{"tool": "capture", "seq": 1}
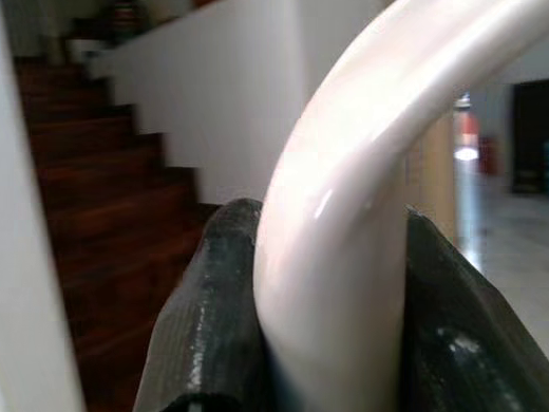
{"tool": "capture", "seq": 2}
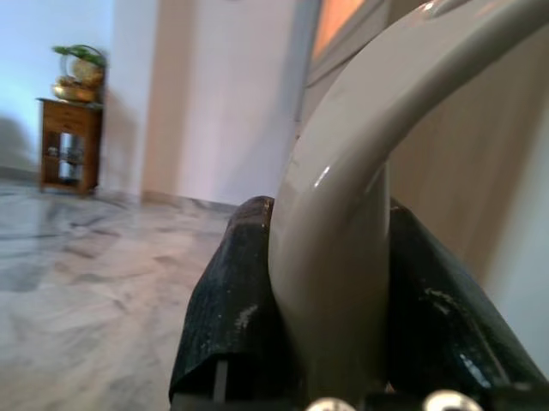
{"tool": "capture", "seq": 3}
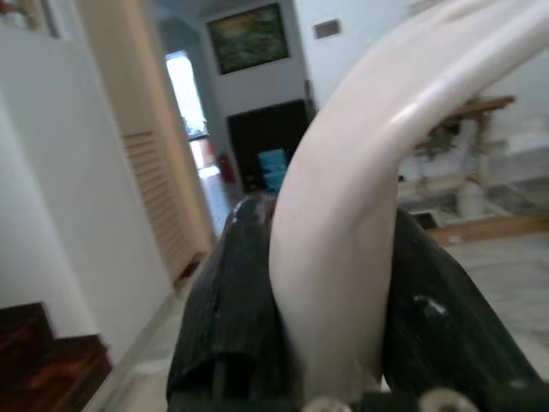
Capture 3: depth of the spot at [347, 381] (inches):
2.5
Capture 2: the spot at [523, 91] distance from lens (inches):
31.9
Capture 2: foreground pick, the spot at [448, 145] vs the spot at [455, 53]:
spot at [455, 53]
